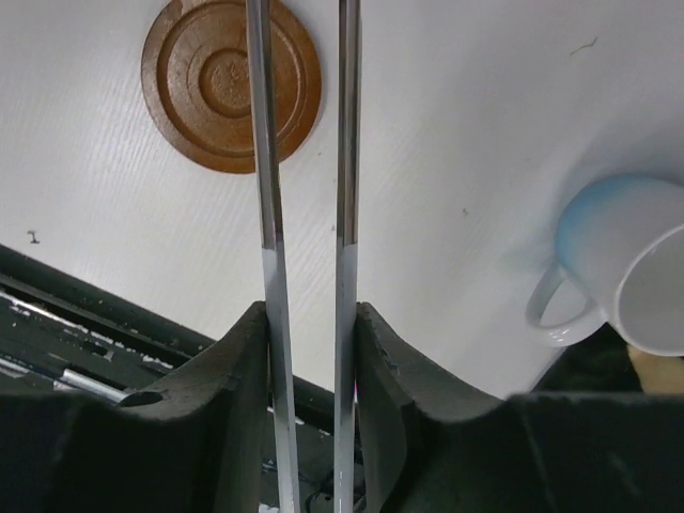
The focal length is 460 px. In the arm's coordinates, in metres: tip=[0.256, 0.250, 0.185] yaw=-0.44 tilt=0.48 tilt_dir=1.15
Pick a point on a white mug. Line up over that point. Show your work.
White mug: pixel (648, 275)
Where the gripper would land: (317, 177)
Gap right in the image ≈ 0.227 m
Gap up in the image ≈ -0.061 m
Image right, in the arm's axes = (cos(yaw), sin(yaw)) = (cos(-0.44), sin(-0.44)) = (0.905, -0.426)
Image up, in the arm's axes = (-sin(yaw), cos(yaw)) = (0.426, 0.905)
Move = gap right × image right + gap up × image up = 0.227 × (0.905, -0.426) + (-0.061) × (0.426, 0.905) = (0.179, -0.152) m
New position = tip + move = (0.256, 0.250) + (0.179, -0.152) = (0.435, 0.098) m
Distance to move = √(0.179² + (-0.152)²) = 0.235 m
Lined up before the move (within 0.02 m)? 0.235 ≥ 0.02, so no
